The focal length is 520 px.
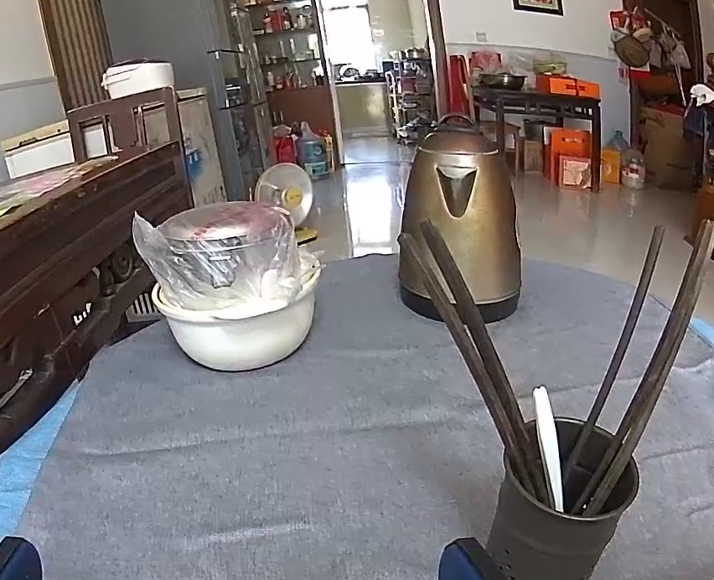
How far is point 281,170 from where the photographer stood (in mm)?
2553

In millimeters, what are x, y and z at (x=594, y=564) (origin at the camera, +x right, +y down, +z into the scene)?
(141, 138, 235)

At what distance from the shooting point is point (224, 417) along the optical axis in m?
0.436

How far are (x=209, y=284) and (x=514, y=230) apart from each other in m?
0.348

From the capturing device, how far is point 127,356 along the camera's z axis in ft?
1.776

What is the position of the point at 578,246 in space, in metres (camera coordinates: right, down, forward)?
(1.193, -0.276, 2.583)

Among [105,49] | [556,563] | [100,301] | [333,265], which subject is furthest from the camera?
[105,49]

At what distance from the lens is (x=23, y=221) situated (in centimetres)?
45.4

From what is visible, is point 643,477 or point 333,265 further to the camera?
point 333,265

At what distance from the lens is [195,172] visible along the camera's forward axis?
2.203 m

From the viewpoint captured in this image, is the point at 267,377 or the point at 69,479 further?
the point at 267,377

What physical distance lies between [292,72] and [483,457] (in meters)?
4.359

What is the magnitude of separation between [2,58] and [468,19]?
3630 millimetres

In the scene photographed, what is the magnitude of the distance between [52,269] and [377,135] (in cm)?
459.3

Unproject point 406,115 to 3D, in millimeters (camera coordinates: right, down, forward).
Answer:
(528, -1659, 4693)

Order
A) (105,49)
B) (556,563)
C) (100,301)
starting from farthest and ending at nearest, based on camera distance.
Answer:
1. (105,49)
2. (100,301)
3. (556,563)

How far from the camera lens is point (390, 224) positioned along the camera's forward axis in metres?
2.914

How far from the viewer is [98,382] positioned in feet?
1.615

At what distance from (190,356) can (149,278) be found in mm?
306

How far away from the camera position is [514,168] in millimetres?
4145

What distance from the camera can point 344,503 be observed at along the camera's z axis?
0.345m

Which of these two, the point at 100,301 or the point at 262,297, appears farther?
the point at 100,301

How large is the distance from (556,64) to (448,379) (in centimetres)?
441.9
